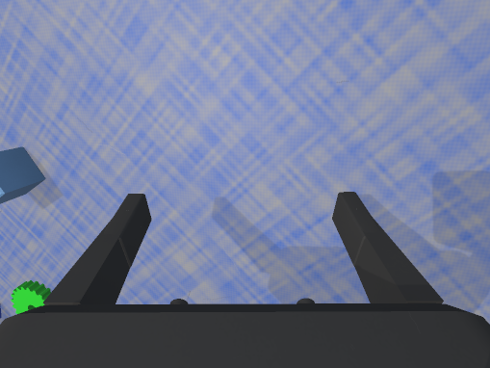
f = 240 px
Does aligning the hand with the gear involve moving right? No.
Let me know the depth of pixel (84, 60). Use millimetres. It's about 166 millimeters away.
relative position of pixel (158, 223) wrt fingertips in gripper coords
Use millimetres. Move the gripper 65 millimeters to the left, 54 millimeters down and 41 millimeters forward.
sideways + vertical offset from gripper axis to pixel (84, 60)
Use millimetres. Go 110 millimeters to the left and 61 millimeters up.
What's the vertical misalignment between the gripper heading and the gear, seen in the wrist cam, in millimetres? Jog 157 millimeters down.
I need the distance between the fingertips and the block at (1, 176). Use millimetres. That's about 187 millimeters.
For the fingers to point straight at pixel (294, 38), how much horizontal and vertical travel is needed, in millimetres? Adjust 29 millimeters to the right and 76 millimeters up.
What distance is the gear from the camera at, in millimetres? It's about 240 millimeters away.
